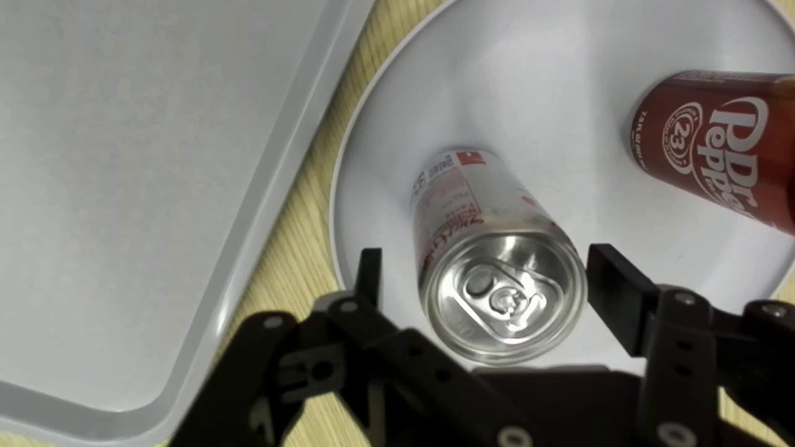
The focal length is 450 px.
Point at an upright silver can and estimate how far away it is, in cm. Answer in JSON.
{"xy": [497, 254], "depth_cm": 14.6}
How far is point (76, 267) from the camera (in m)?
0.25
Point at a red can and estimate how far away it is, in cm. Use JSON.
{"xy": [714, 148], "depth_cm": 17.8}
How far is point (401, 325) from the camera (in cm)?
27.0
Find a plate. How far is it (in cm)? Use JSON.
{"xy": [528, 75], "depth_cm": 22.5}
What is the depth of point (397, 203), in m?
0.24
